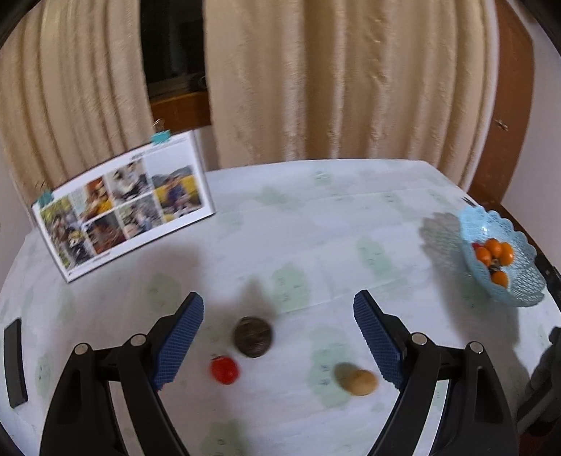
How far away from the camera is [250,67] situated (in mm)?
482

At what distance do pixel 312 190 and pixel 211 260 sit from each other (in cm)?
22.2

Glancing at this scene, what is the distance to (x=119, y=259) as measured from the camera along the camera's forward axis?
0.279 meters

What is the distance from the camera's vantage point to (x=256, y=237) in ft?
1.031

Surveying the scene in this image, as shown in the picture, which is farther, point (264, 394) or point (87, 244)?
point (87, 244)

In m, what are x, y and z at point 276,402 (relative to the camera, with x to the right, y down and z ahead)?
(-0.003, 0.154, 0.154)

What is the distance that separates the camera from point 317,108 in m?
0.601

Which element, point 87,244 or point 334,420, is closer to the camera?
point 334,420

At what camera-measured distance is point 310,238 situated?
312 millimetres

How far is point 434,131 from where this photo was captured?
27.13 inches

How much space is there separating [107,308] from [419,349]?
323 millimetres

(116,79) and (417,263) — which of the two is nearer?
(417,263)

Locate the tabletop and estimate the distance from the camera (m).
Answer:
(317, 226), 0.330 m

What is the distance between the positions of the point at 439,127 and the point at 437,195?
0.510m

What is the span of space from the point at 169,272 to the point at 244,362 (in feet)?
0.509

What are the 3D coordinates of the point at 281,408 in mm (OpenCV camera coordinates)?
(1, 158, 149)

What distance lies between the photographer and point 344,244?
30.2 centimetres

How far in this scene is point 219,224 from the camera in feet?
1.101
